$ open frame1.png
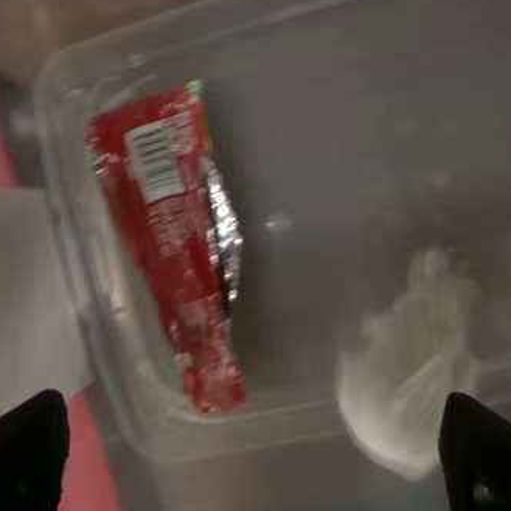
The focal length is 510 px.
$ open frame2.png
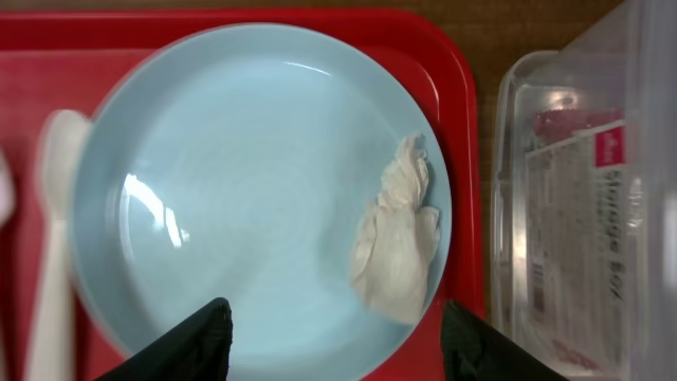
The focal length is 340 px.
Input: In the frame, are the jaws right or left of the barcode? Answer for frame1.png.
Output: right
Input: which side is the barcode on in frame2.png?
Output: right
